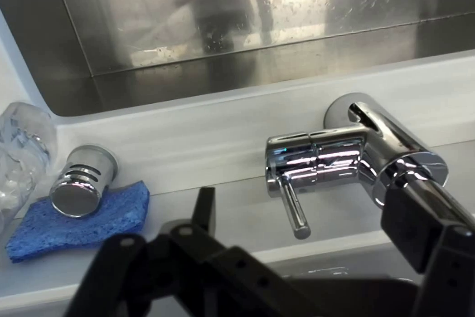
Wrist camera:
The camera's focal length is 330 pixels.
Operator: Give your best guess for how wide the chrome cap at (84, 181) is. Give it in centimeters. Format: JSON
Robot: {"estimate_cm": 3.8}
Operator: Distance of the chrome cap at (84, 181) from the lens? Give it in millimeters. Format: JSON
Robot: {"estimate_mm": 268}
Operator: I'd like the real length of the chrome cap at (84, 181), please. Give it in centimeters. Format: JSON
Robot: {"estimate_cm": 6.7}
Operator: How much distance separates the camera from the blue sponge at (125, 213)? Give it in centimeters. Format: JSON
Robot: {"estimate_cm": 27.9}
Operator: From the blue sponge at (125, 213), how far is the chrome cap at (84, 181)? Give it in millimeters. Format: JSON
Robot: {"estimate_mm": 41}
